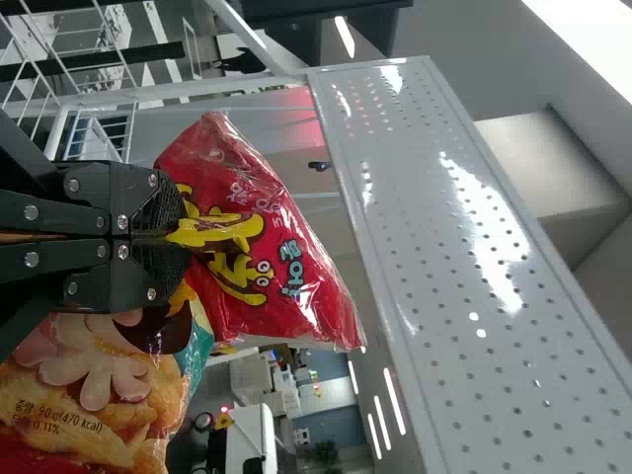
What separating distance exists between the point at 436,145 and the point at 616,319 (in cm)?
196.7

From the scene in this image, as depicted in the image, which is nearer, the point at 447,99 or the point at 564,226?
the point at 447,99

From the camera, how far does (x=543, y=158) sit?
72.69 inches

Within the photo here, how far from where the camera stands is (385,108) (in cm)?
51.6

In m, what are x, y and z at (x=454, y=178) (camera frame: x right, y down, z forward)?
(0.153, -0.064, 0.443)

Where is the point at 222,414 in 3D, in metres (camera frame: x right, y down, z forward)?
(-0.932, 1.719, 3.692)

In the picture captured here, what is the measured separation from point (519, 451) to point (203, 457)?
4.338m

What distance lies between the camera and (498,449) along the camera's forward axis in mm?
283

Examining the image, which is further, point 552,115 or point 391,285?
point 552,115

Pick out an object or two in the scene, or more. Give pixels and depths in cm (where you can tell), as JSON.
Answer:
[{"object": "snack bag", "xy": [285, 285]}, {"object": "perforated white panel", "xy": [443, 246], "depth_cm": 38.8}]

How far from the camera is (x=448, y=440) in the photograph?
0.941ft

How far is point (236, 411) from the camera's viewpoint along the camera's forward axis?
3693mm

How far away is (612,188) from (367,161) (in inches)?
69.89

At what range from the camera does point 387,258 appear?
380mm

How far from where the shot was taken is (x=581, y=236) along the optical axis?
1.815 metres

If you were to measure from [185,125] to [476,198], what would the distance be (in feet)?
6.682

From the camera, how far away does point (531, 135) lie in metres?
1.945

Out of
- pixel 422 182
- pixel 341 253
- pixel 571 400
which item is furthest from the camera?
pixel 341 253
